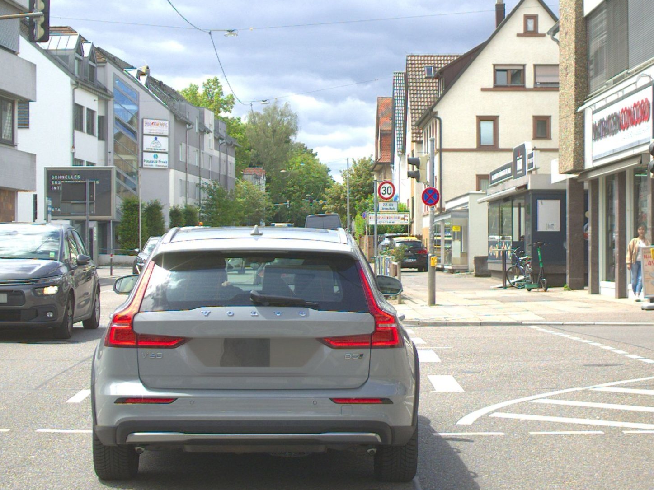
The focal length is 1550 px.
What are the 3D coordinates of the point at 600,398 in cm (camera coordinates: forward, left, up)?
(1342, -236, -132)

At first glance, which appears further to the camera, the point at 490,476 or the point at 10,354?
the point at 10,354

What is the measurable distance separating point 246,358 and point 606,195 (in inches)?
1167

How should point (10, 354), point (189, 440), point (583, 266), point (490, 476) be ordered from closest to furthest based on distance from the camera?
point (189, 440)
point (490, 476)
point (10, 354)
point (583, 266)

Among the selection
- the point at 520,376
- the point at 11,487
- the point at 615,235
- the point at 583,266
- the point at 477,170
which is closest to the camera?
the point at 11,487

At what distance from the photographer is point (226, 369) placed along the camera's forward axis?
794 cm

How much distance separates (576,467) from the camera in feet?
32.0

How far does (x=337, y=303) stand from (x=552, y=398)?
4.42 m

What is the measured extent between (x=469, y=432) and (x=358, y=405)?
360 cm

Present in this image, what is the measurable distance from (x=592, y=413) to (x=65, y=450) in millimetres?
4433

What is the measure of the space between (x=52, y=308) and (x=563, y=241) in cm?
2489

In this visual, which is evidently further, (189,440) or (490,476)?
(490,476)

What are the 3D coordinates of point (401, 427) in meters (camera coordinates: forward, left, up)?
(7.89, -0.38, -0.92)

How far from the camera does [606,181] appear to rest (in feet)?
120

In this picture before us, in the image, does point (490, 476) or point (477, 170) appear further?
point (477, 170)

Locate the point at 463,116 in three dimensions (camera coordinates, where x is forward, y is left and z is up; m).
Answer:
(75.70, -6.64, 6.23)

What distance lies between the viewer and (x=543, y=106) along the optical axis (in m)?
75.7

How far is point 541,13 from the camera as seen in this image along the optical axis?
75.8 metres

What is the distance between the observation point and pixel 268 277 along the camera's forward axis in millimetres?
8797

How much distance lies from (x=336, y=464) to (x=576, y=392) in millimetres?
6207

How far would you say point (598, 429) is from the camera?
11537 mm

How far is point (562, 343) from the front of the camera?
20.0m

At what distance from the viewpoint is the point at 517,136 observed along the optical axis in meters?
75.7
